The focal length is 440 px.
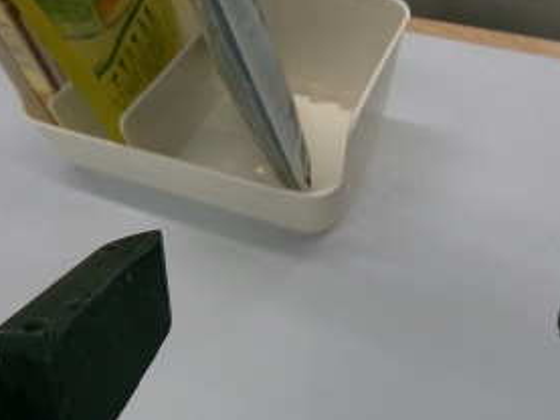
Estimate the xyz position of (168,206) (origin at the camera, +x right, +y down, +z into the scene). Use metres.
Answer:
(-0.074, -0.002, 0.305)

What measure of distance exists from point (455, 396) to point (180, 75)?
25.9cm

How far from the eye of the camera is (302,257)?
0.269 meters

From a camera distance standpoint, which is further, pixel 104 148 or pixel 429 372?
pixel 104 148

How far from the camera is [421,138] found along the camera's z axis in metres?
0.322

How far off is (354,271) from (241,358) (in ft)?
0.267

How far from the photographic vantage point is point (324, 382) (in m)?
0.223

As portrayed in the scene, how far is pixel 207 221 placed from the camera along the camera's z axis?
29.4 centimetres

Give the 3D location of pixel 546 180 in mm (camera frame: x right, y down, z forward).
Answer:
(184, -20, 286)

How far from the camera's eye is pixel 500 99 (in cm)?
33.9

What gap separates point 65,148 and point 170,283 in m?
0.120

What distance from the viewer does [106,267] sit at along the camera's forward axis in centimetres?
7.8

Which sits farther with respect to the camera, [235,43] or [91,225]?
[91,225]

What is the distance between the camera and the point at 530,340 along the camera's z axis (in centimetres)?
22.3

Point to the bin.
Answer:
(231, 168)

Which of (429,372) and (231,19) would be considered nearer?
(231,19)

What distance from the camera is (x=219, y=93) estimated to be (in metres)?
0.360

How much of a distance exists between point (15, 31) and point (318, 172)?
0.635ft
